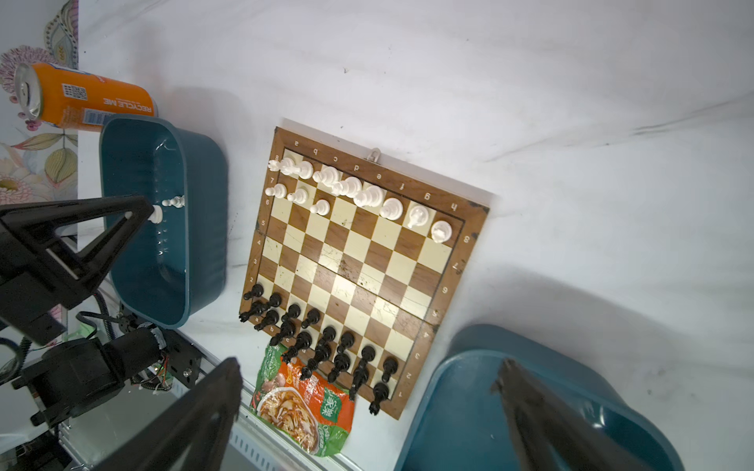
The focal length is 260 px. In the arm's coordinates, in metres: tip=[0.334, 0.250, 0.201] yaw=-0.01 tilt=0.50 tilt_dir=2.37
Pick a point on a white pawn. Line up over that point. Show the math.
White pawn: pixel (320, 208)
Going straight down, the gripper lands at: (431, 255)
Error right in the image ≈ -0.117 m
Error up in the image ≈ 0.039 m
Image right, in the arm's axes = (cos(yaw), sin(yaw)) = (cos(-0.01), sin(-0.01)) = (1.000, -0.010)
Image up, in the arm's axes = (-sin(yaw), cos(yaw)) = (0.010, 1.000)
Move = error right × image right + error up × image up = -0.117 × (1.000, -0.010) + 0.039 × (0.010, 1.000) = (-0.117, 0.040) m
Target = tip + move = (0.334, 0.250) + (-0.117, 0.040) = (0.217, 0.290) m
Length of the move = √((-0.117)² + 0.040²) = 0.124 m
Lined up before the move (within 0.02 m)? 0.124 ≥ 0.02, so no
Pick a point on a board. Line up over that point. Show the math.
Board: pixel (349, 263)
Going straight down, the gripper lands at: (431, 255)
Error right in the image ≈ -0.087 m
Error up in the image ≈ -0.017 m
Image right, in the arm's axes = (cos(yaw), sin(yaw)) = (cos(-0.01), sin(-0.01)) = (1.000, -0.010)
Image up, in the arm's axes = (-sin(yaw), cos(yaw)) = (0.010, 1.000)
Move = error right × image right + error up × image up = -0.087 × (1.000, -0.010) + (-0.017) × (0.010, 1.000) = (-0.087, -0.016) m
Target = tip + move = (0.334, 0.250) + (-0.087, -0.016) = (0.247, 0.234) m
Length of the move = √((-0.087)² + (-0.016)²) = 0.088 m
Lined up before the move (within 0.02 m)? 0.088 ≥ 0.02, so no
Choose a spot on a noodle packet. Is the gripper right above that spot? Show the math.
Noodle packet: pixel (307, 408)
Going straight down, the gripper lands at: (431, 255)
Error right in the image ≈ -0.155 m
Error up in the image ≈ -0.210 m
Image right, in the arm's axes = (cos(yaw), sin(yaw)) = (cos(-0.01), sin(-0.01)) = (1.000, -0.010)
Image up, in the arm's axes = (-sin(yaw), cos(yaw)) = (0.010, 1.000)
Move = error right × image right + error up × image up = -0.155 × (1.000, -0.010) + (-0.210) × (0.010, 1.000) = (-0.157, -0.208) m
Target = tip + move = (0.334, 0.250) + (-0.157, -0.208) = (0.177, 0.042) m
Length of the move = √((-0.157)² + (-0.208)²) = 0.261 m
Lined up (within 0.02 m)? 0.261 ≥ 0.02, so no
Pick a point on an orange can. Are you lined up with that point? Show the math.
Orange can: pixel (66, 97)
Going straight down, the gripper lands at: (431, 255)
Error right in the image ≈ -0.392 m
Error up in the image ≈ 0.153 m
Image right, in the arm's axes = (cos(yaw), sin(yaw)) = (cos(-0.01), sin(-0.01)) = (1.000, -0.010)
Image up, in the arm's axes = (-sin(yaw), cos(yaw)) = (0.010, 1.000)
Move = error right × image right + error up × image up = -0.392 × (1.000, -0.010) + 0.153 × (0.010, 1.000) = (-0.390, 0.157) m
Target = tip + move = (0.334, 0.250) + (-0.390, 0.157) = (-0.056, 0.407) m
Length of the move = √((-0.390)² + 0.157²) = 0.420 m
Lined up (within 0.02 m)? 0.420 ≥ 0.02, so no
